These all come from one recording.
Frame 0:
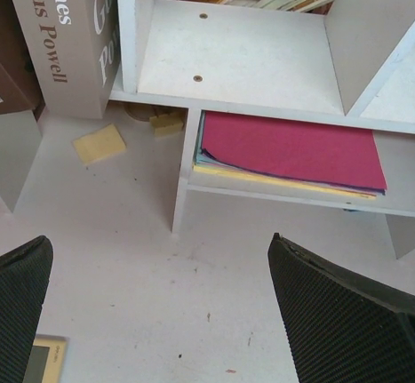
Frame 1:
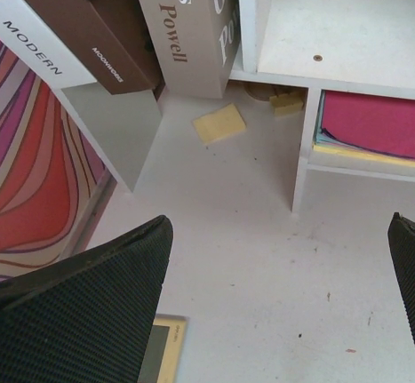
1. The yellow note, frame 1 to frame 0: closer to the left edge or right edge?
left edge
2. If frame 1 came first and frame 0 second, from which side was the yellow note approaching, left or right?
right
